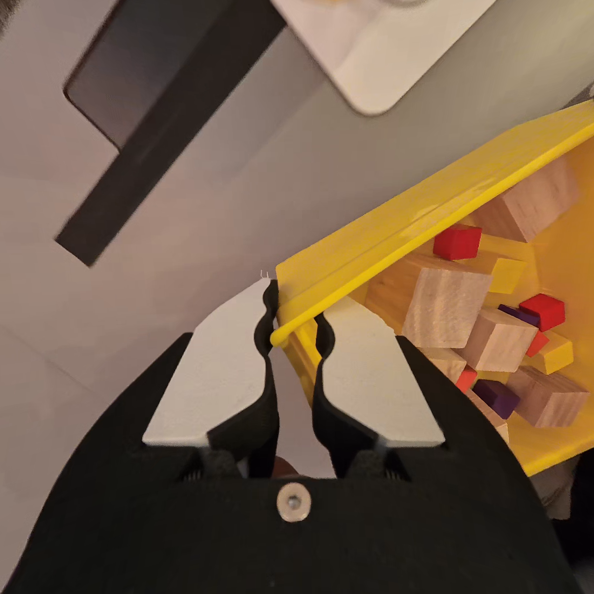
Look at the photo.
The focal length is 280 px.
Work out how far the spot at (145, 68) is from the camera's viewpoint. 11.2 in
Work out how far the spot at (330, 417) is from the camera's viewpoint. 2.7 in
Work out how far the spot at (591, 559) is from the camera's viewpoint. 14.8 in
Work out how far the spot at (134, 83) is from the camera's viewpoint. 11.4 in
Work out how far the spot at (94, 101) is from the camera's viewpoint. 11.5 in
Work out how far the spot at (472, 162) is from the camera's viewpoint. 6.4 in
